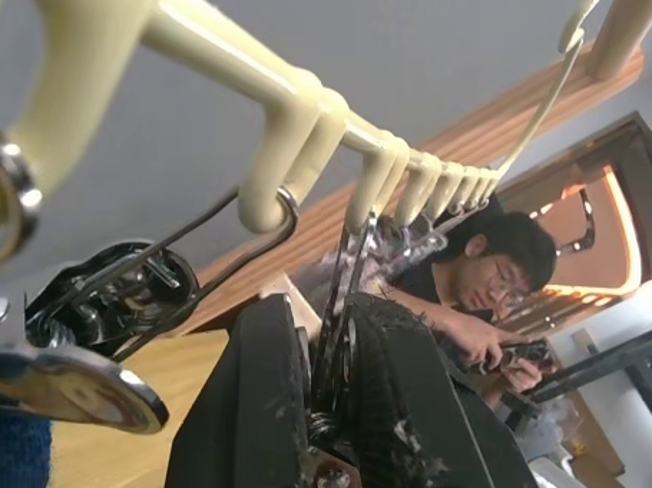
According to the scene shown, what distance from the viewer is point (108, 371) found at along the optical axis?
0.08 m

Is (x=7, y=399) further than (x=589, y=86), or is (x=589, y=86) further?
(x=589, y=86)

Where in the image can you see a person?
(480, 278)

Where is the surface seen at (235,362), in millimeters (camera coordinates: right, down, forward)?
(-12, 16, 76)

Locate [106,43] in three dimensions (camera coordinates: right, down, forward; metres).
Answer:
(-0.025, -0.023, 0.063)

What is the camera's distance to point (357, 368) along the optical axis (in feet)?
0.26

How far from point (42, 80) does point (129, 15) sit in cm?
1.6

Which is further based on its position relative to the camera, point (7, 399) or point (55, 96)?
point (7, 399)

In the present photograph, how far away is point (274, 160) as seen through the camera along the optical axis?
0.268 ft

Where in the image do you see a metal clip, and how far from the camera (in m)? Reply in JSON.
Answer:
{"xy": [336, 327], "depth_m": 0.090}

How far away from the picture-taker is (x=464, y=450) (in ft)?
0.20

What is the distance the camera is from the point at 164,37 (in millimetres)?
67

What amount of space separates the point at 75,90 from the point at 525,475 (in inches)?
2.60

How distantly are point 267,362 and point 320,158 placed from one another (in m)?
0.03

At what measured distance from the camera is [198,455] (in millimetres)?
63

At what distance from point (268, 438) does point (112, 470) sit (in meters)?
0.34

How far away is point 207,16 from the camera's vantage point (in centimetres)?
6.8

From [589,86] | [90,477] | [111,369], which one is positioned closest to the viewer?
[111,369]

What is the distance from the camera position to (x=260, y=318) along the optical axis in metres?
0.08
